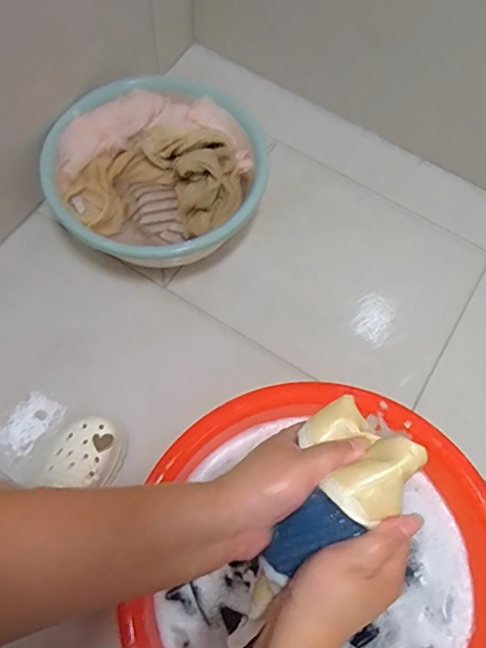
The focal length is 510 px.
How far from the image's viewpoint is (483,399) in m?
0.90

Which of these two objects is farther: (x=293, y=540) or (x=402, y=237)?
(x=402, y=237)

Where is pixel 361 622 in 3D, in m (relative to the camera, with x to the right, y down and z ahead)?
(0.075, 0.189, 0.314)

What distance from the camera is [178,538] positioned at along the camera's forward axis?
30.5 centimetres

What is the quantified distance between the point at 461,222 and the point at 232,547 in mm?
909

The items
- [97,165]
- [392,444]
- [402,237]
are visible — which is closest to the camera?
[392,444]

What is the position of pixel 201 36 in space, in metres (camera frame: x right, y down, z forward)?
(-0.099, -0.685, 1.244)

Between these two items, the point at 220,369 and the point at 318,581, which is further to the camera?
the point at 220,369

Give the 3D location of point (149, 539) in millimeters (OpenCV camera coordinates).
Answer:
(-56, 129, 296)

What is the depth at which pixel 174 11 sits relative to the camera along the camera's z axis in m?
1.18

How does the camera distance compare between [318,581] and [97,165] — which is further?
[97,165]

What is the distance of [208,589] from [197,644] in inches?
2.43

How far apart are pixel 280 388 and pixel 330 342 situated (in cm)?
30.2

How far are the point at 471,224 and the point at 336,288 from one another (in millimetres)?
317

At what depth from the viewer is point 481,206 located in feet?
3.50

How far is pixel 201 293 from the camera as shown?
38.40 inches

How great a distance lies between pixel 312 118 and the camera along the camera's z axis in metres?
1.04

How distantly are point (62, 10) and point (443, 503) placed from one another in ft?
3.18

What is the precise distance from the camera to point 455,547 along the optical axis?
657 millimetres

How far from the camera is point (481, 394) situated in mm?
904

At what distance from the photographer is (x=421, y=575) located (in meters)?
0.65

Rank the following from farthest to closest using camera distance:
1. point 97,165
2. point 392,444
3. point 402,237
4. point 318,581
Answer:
point 402,237
point 97,165
point 392,444
point 318,581

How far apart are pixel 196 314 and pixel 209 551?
0.68 m
